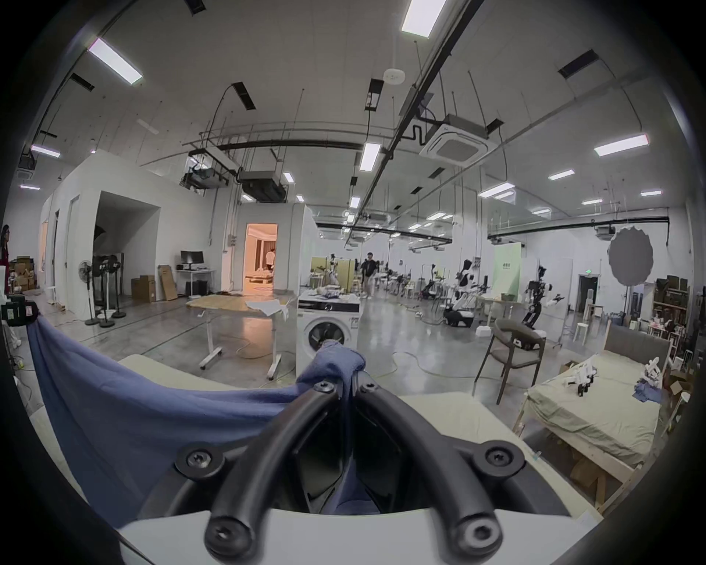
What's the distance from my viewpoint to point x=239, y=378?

about 1765 mm

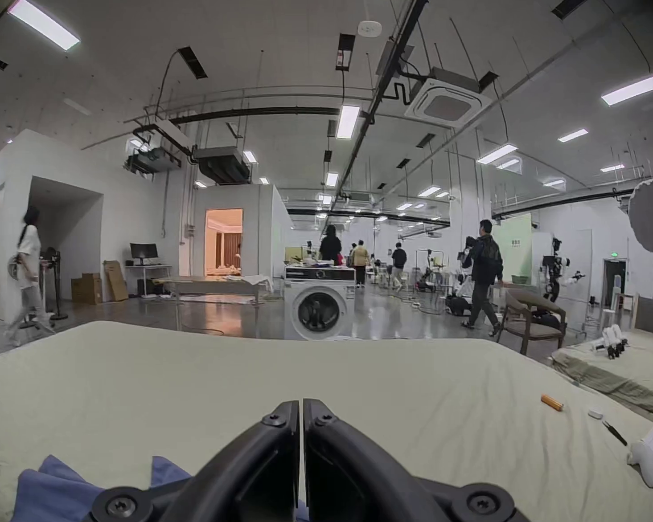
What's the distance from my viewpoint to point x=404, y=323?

about 3817 mm

